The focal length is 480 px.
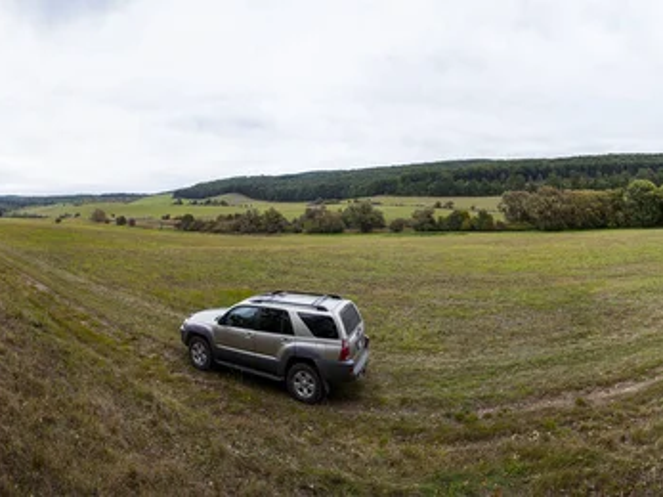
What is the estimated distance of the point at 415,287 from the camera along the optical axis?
2699cm

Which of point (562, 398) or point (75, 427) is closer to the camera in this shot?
point (75, 427)

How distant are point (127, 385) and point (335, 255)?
34826mm

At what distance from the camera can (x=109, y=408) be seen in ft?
28.0

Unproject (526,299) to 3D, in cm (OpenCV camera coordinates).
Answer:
(937, 243, 2204)

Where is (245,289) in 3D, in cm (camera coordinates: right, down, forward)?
(-441, 218, 2592)

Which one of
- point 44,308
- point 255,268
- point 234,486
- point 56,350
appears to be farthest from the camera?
point 255,268

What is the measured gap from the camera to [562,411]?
9386 mm

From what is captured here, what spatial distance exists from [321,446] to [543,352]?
8.10m

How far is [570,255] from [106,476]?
40914 mm

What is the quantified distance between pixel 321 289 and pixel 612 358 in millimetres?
16835

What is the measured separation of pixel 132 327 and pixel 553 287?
20482mm

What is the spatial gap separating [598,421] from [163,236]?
69976 millimetres

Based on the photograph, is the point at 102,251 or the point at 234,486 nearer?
the point at 234,486

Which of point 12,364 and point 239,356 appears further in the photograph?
point 239,356

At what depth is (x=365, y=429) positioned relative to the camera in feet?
30.7

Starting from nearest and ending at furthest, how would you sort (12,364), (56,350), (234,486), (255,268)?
(234,486)
(12,364)
(56,350)
(255,268)

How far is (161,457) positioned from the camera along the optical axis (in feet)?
24.2

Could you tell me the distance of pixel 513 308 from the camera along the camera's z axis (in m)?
20.3

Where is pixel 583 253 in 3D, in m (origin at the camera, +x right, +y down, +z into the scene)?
(22.52, 0.44, 40.51)

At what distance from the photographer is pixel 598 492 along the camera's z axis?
21.4ft

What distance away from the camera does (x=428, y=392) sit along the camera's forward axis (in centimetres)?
1109

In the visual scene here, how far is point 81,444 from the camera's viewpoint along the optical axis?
706cm
